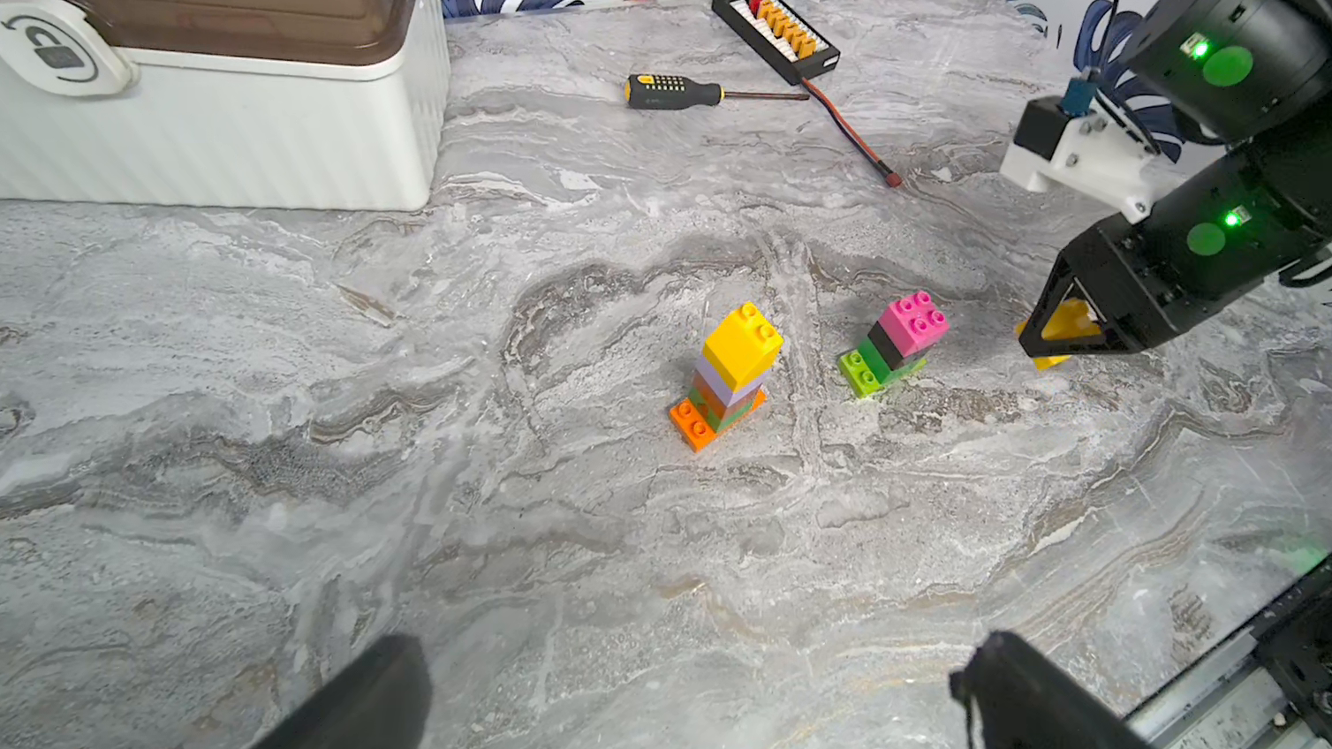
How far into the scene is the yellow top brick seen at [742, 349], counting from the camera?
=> ~33.9 centimeters
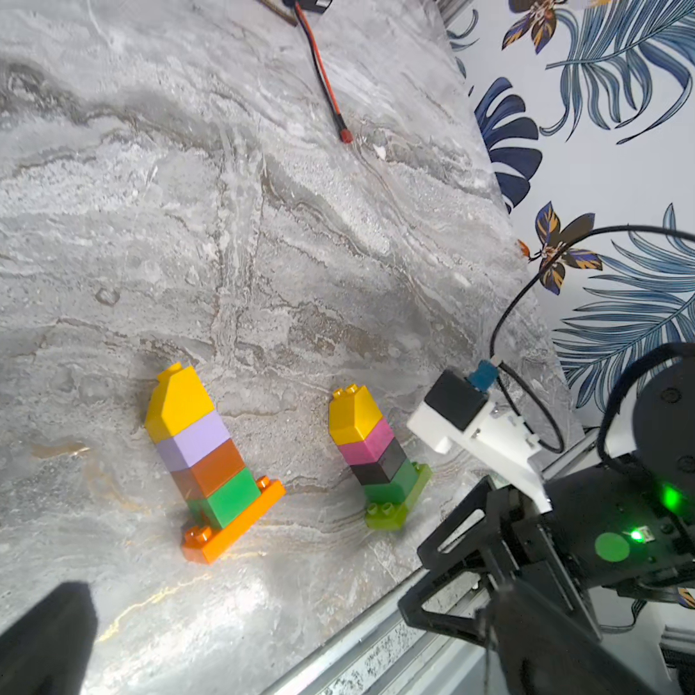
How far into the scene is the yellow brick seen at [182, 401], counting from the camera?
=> ~25.3 centimeters
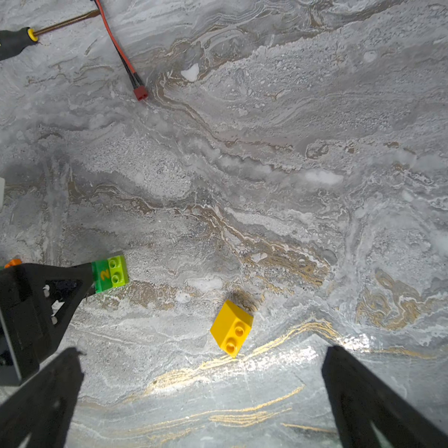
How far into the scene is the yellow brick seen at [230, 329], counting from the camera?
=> ~23.1 centimeters
